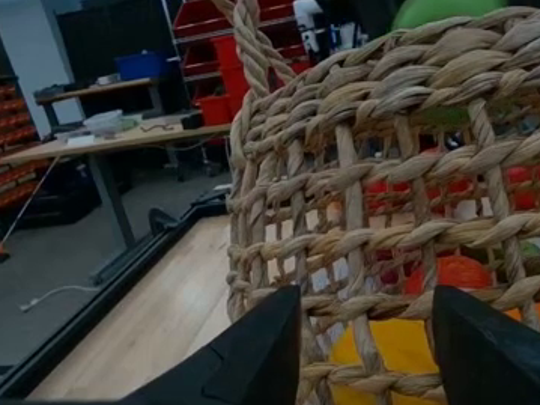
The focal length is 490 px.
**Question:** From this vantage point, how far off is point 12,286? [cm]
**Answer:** ~314.8 cm

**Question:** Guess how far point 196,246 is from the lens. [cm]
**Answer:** ~69.0 cm

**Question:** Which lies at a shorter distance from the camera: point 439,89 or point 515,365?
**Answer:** point 515,365

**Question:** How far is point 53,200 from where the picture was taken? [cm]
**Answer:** ~420.0 cm

